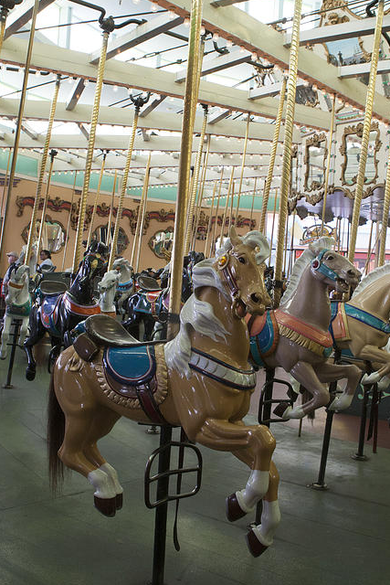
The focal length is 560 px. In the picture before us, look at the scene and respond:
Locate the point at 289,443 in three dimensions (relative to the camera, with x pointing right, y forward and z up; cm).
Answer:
(88, 526, -140)

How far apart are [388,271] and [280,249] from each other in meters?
1.51

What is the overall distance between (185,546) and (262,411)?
1.27m

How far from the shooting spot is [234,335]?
227 cm

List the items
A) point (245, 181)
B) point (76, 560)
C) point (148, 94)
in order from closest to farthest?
point (76, 560) < point (148, 94) < point (245, 181)

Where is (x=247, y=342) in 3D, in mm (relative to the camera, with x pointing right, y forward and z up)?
(215, 2324, -204)

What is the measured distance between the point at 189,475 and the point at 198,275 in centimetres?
219

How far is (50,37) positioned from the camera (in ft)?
42.2

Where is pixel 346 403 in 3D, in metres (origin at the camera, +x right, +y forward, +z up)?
(1.04, 3.87, -0.76)

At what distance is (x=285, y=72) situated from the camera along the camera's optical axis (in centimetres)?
585

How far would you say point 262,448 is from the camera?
6.77 feet

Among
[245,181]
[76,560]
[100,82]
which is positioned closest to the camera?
[76,560]

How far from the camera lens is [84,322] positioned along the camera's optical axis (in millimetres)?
2699

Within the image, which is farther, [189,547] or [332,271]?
[332,271]

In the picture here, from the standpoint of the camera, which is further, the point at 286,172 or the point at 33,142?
the point at 33,142

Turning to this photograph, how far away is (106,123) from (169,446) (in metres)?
7.28

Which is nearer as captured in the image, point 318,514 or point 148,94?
point 318,514

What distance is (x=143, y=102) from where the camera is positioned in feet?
21.4

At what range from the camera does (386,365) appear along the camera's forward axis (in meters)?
4.53

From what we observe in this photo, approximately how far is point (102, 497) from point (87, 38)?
44.5ft

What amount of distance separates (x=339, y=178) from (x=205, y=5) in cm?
432

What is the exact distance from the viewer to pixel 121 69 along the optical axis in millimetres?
6843

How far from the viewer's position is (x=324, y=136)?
30.1ft
